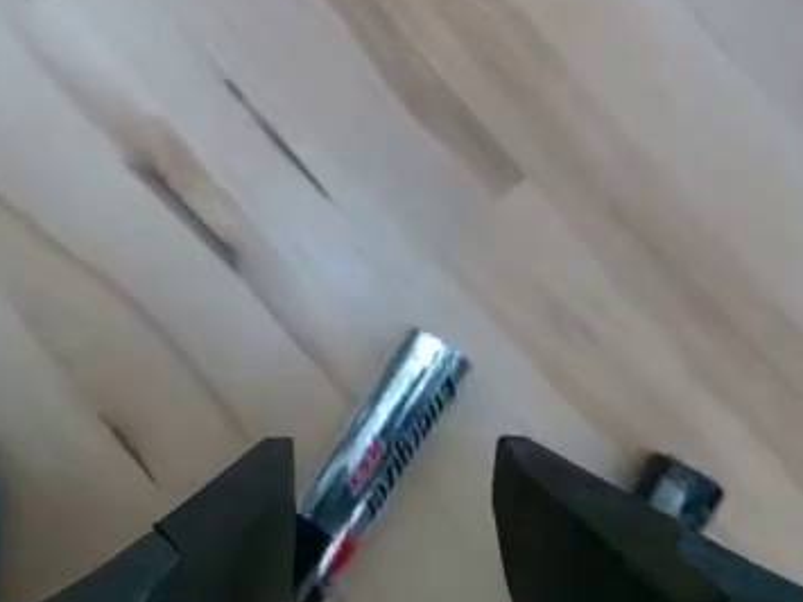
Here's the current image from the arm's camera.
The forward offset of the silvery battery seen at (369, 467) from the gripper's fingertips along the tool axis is 15 millimetres.
